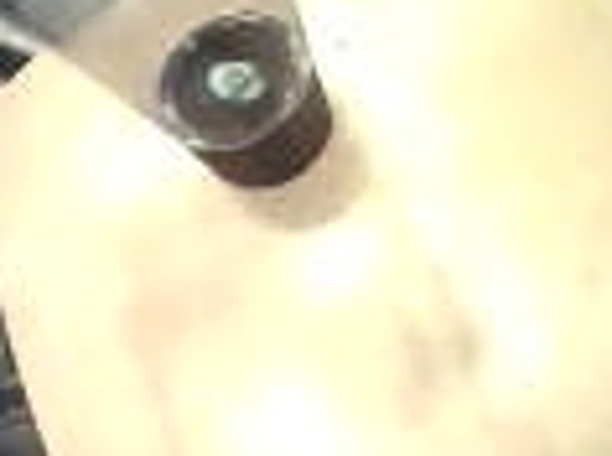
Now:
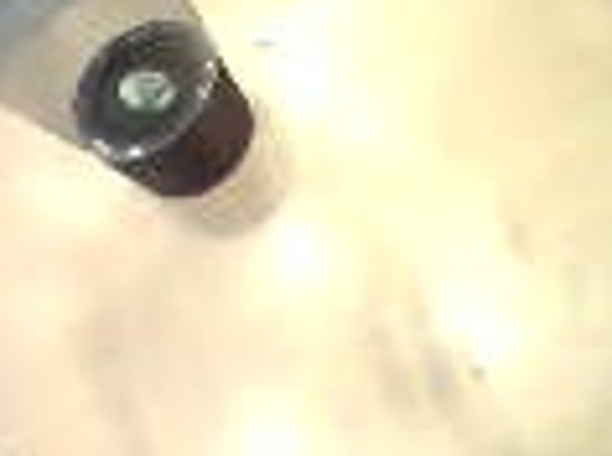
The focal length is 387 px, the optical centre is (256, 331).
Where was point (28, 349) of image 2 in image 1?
[81, 323]
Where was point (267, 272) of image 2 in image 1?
[329, 268]
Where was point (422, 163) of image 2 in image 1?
[489, 176]
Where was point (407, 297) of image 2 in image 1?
[463, 306]
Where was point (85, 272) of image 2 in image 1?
[146, 252]
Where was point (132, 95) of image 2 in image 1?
[219, 84]
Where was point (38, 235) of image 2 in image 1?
[99, 212]
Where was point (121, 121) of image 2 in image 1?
[207, 109]
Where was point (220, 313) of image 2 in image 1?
[280, 304]
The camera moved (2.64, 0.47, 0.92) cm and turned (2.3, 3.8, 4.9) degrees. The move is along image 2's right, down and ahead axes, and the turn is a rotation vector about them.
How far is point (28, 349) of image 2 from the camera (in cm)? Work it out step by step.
In image 1: (81, 323)
Lens distortion: too large to triangulate
Depth ≈ 36.7 cm
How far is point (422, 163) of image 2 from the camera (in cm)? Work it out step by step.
In image 1: (489, 176)
Lens distortion: too large to triangulate
Depth ≈ 27.1 cm
